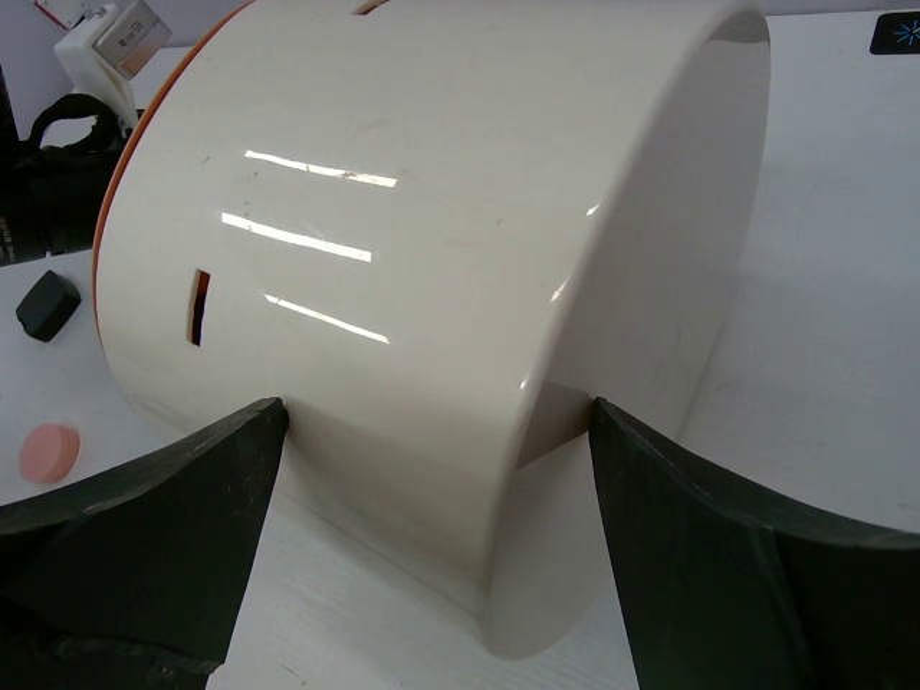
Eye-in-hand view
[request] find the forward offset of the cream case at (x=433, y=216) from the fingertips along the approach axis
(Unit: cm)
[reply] 1.5 cm from the fingertips.
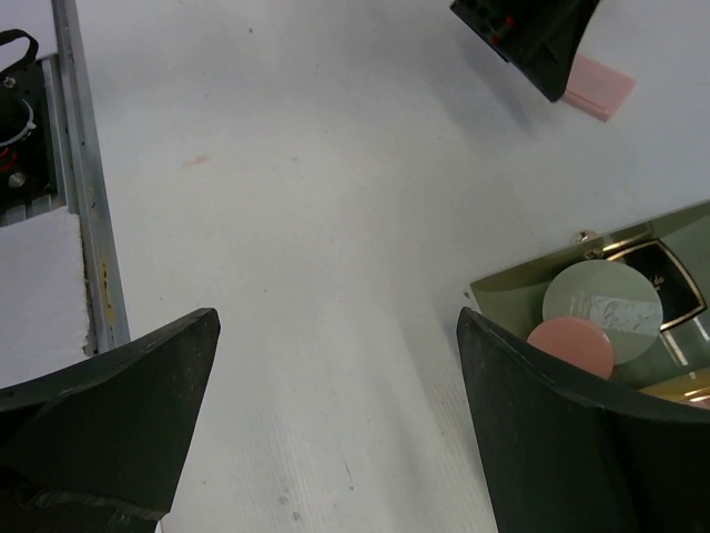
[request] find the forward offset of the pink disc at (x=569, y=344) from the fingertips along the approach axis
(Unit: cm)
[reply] 6.9 cm from the fingertips.
